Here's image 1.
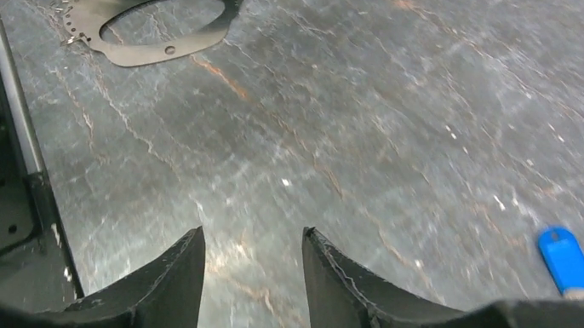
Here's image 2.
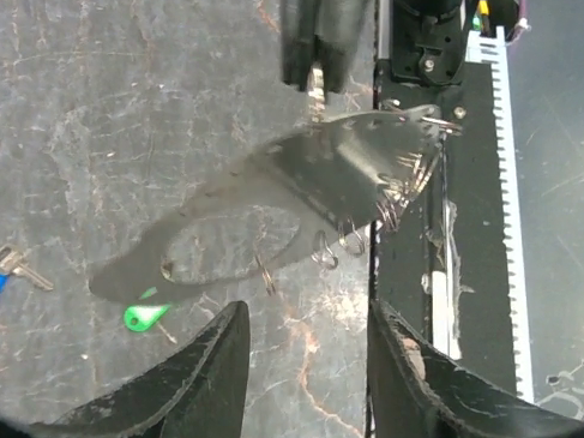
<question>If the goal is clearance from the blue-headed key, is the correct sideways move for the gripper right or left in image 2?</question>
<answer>Right</answer>
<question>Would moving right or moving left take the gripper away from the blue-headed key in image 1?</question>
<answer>Left</answer>
